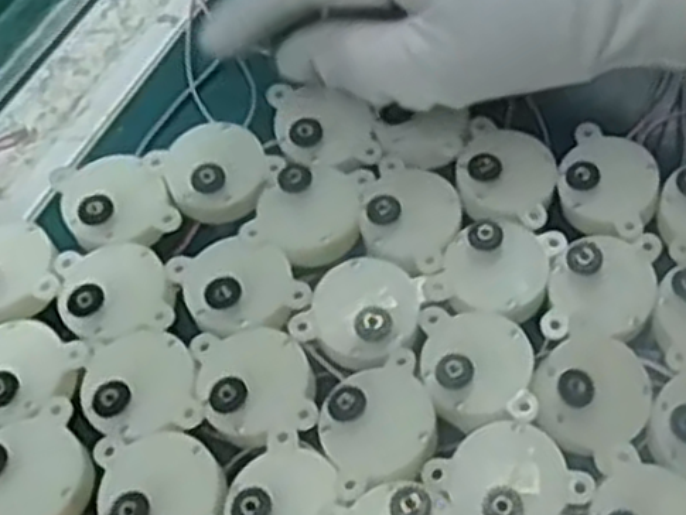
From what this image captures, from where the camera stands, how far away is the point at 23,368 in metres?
0.323

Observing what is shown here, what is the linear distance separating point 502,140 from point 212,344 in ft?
0.361

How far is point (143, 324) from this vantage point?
12.81 inches

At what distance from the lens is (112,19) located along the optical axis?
0.423 metres

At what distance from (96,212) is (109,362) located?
0.161ft

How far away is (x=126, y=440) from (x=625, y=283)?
14.9 centimetres

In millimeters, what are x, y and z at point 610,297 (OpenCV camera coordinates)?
(79, 12, 304)

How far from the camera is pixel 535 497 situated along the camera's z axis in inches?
11.06

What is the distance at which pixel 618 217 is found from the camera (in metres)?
0.318

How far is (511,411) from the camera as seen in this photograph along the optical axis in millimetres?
293

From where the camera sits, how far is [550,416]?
0.289 m

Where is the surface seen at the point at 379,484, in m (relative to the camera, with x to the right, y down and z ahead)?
(0.011, 0.060, 0.290)

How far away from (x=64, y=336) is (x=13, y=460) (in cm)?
3.8

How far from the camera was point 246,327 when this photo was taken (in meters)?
0.320

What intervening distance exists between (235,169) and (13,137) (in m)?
0.099

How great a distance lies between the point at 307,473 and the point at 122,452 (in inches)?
2.07

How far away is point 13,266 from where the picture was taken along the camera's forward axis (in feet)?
1.113

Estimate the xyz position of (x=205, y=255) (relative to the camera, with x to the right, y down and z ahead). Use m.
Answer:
(-0.041, -0.002, 0.333)
